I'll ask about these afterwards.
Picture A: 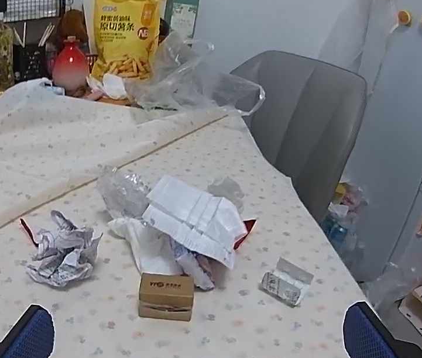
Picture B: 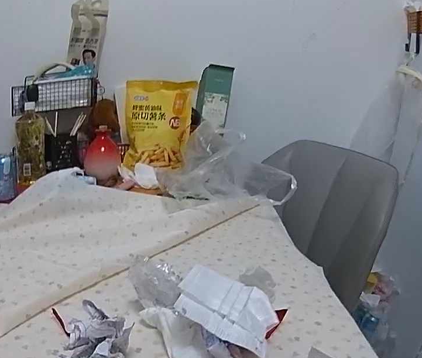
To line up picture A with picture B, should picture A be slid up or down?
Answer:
Down
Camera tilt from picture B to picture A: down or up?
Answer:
Down
